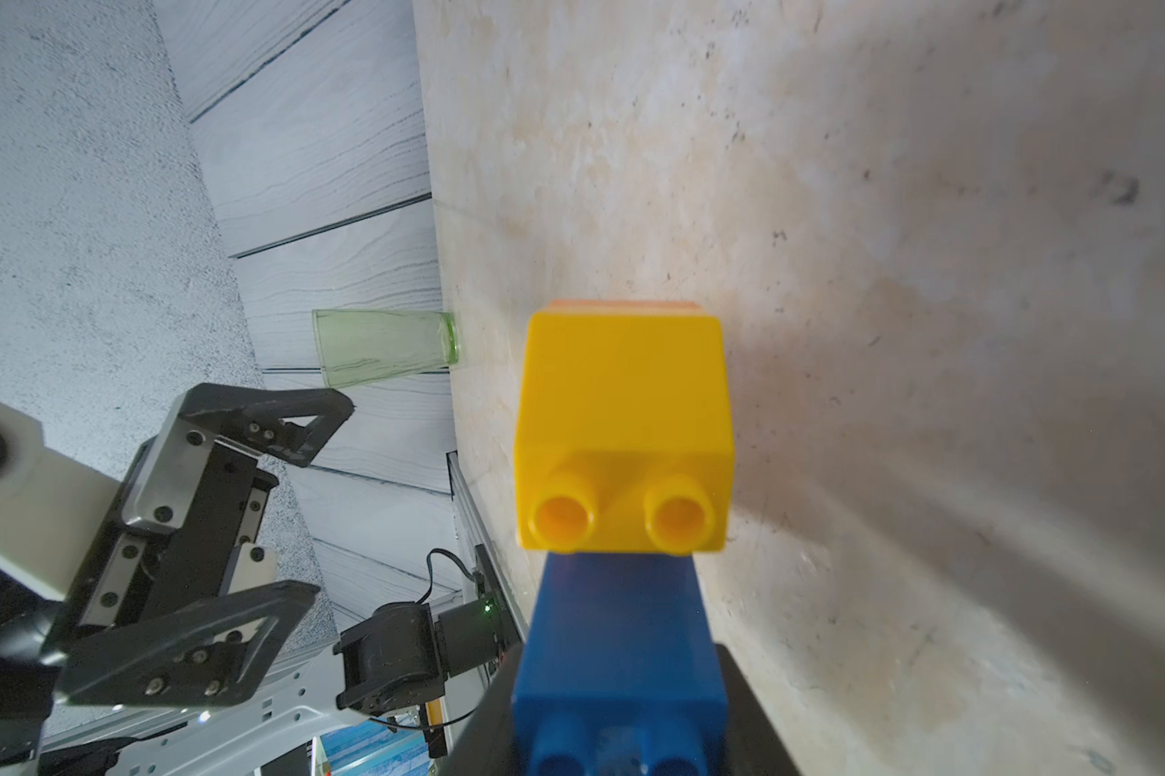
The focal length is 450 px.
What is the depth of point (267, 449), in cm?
25.9
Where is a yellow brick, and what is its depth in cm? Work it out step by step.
Position in the image: (624, 442)
Edges: (518, 424), (731, 429)
Span in pixels = sqrt((731 - 518)**2 + (429 - 424)**2) = 213 px
Physical span ~ 3.7 cm
Distance from the camera = focal length * physical span / span in pixels = 450 * 3.7 / 213 = 7.8 cm
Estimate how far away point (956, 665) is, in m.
0.091
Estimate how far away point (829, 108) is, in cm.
9.6
